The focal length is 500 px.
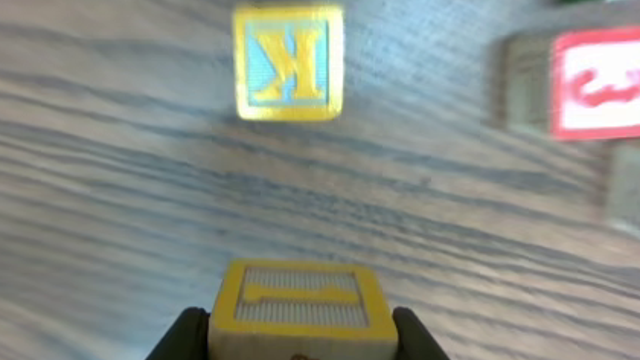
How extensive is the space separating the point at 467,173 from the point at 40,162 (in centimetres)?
14.9

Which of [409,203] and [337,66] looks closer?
[337,66]

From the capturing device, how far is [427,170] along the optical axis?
0.572 ft

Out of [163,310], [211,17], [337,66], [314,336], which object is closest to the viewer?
[314,336]

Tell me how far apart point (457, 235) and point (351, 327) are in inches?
4.27

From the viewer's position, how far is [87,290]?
0.178 meters

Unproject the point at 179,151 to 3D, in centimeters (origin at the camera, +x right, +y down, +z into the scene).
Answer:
(-4.9, -1.0, 16.8)

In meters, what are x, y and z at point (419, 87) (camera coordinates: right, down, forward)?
(0.033, -0.031, 0.167)

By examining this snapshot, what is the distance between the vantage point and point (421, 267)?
183 millimetres

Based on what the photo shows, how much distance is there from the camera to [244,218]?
0.574 feet

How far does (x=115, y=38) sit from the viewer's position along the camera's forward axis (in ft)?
0.519

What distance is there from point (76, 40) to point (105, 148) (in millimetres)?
37

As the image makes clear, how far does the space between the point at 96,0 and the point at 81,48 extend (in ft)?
0.054

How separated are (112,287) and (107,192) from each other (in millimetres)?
36

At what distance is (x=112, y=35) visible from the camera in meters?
0.158

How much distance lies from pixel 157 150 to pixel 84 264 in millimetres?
51

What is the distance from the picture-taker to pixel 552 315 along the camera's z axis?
0.622 ft

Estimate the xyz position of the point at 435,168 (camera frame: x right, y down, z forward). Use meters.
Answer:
(0.039, -0.004, 0.174)

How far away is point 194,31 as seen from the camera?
159mm

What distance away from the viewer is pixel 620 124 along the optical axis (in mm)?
143

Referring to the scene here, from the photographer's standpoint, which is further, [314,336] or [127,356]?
[127,356]

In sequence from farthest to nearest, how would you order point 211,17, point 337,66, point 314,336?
point 211,17, point 337,66, point 314,336
